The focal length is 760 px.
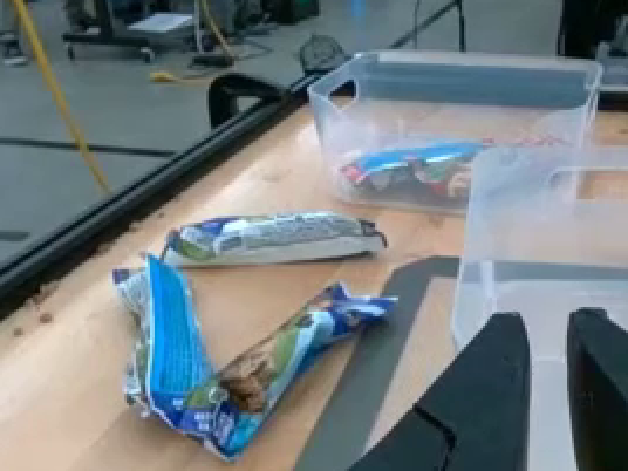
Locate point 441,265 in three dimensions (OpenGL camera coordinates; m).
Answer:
(0.079, -0.019, -0.461)

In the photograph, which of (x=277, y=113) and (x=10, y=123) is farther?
(x=10, y=123)

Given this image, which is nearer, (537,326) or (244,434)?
(244,434)

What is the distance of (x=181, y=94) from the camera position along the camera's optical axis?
12.816ft

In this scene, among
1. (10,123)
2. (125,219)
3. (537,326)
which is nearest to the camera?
(537,326)

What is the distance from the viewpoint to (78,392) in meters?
0.39

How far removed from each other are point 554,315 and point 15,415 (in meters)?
0.27

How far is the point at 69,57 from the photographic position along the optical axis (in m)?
4.77

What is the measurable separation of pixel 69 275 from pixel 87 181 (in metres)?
2.63

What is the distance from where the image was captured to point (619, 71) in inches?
28.32

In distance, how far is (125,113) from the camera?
3.69m

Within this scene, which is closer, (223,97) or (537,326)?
(537,326)

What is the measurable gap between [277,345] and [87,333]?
12.6cm

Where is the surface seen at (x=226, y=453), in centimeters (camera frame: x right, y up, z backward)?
(-3.4, -8.9, -32.9)

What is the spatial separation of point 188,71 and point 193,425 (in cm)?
408.8

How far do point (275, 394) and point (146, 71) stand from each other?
166.52 inches

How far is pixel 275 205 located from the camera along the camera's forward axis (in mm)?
569

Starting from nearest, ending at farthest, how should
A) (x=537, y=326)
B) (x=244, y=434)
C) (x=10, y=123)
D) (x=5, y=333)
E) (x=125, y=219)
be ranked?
(x=244, y=434), (x=537, y=326), (x=5, y=333), (x=125, y=219), (x=10, y=123)

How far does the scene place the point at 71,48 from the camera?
4945 millimetres

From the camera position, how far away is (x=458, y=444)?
67mm

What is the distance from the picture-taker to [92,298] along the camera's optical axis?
0.47 metres

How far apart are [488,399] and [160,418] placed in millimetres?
291

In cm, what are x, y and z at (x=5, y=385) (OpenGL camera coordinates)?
(-14.5, -7.2, -40.7)
